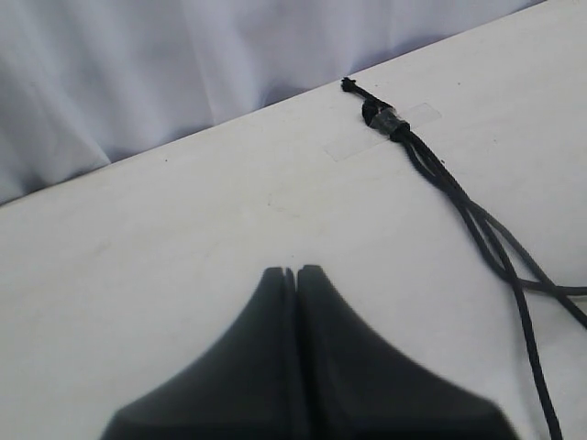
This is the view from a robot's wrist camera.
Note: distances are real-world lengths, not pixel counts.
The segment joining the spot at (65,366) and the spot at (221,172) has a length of 0.24 m.
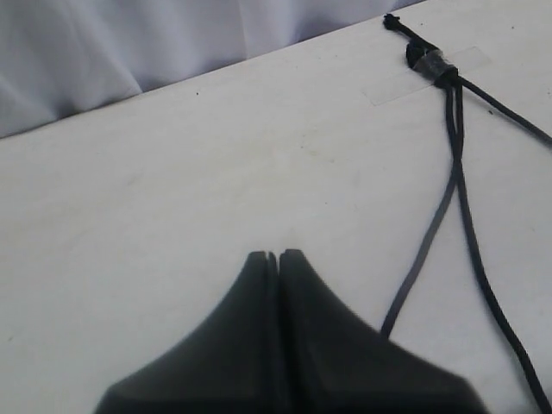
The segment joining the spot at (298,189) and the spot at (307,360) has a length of 0.34 m.
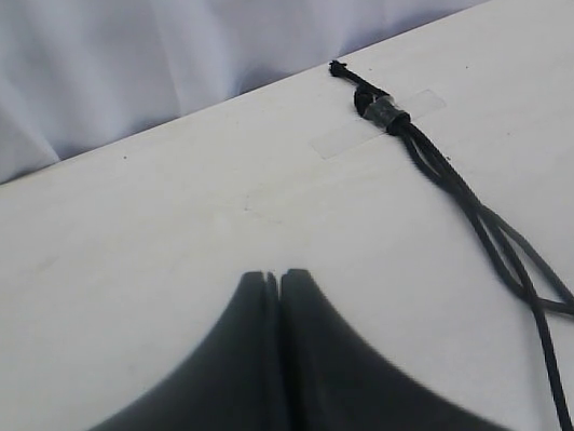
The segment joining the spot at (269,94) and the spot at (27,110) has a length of 0.24 m.
